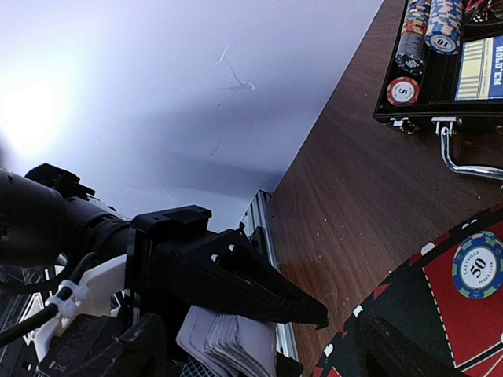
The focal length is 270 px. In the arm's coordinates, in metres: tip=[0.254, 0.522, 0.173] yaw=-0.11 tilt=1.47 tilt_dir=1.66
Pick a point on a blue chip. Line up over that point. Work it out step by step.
Blue chip: at (477, 263)
Where the gripper would land: (449, 340)
Offset right in the picture ≈ 0.050 m
Offset up in the picture ≈ 0.028 m
Picture right, in the arm's axes = (cos(yaw), sin(yaw)) = (cos(-0.11), sin(-0.11)) = (0.994, -0.110)
Picture up, in the arm's axes = (-sin(yaw), cos(yaw)) = (0.110, 0.994)
Move = offset right × picture right + offset up × picture up = 0.050 × (0.994, -0.110) + 0.028 × (0.110, 0.994) = (0.053, 0.022) m
Target = tip + move = (0.254, 0.522) + (0.053, 0.022) = (0.307, 0.544) m
Length of the move = √(0.053² + 0.022²) = 0.057 m
Lined up already (within 0.02 m)? 0.057 ≥ 0.02, so no
